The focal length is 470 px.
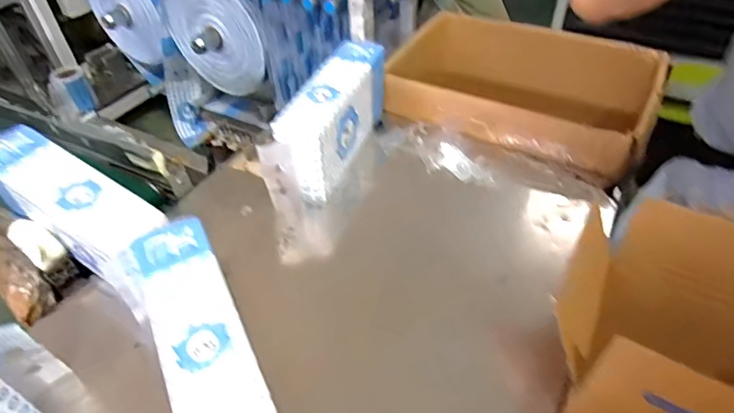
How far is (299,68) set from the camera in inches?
65.83

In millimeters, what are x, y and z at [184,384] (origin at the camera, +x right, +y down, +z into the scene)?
(-183, 178, 475)

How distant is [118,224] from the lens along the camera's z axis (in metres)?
0.643

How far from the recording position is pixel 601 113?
1141 millimetres

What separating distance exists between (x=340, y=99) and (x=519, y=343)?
0.520 metres

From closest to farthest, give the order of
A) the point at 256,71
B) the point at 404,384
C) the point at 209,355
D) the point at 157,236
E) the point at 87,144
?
the point at 209,355 → the point at 157,236 → the point at 404,384 → the point at 87,144 → the point at 256,71

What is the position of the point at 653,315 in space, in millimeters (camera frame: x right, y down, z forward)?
(398, 151, 658)

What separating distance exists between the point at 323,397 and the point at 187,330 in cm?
37.9

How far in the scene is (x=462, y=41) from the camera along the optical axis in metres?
1.219

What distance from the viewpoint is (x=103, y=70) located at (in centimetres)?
231.2

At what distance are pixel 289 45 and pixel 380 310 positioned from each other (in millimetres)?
1103

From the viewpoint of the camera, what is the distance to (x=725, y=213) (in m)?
0.643

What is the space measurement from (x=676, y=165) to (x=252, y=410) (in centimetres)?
67.2

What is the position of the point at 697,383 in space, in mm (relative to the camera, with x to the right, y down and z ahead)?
(315, 168, 450)

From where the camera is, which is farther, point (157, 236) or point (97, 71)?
point (97, 71)

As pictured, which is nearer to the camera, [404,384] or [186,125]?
[404,384]

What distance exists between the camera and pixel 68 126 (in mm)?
986

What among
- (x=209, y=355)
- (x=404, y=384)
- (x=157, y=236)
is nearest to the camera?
(x=209, y=355)

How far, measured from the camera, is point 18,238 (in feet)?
2.378

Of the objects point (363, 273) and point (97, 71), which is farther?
point (97, 71)

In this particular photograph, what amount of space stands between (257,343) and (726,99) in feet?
2.562

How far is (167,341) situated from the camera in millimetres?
514

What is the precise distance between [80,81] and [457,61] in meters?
1.788
